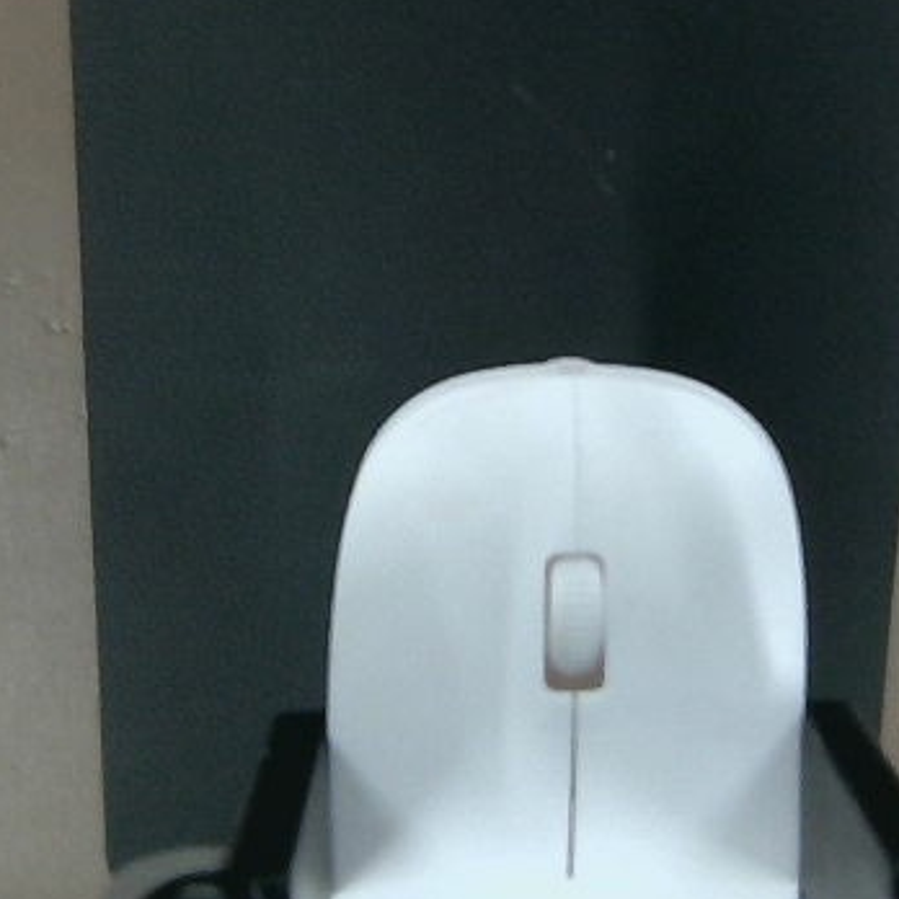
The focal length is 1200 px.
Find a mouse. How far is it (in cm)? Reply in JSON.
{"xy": [564, 639], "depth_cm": 14.3}
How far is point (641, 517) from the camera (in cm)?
14.5
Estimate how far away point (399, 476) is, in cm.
14.5
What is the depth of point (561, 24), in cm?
22.6
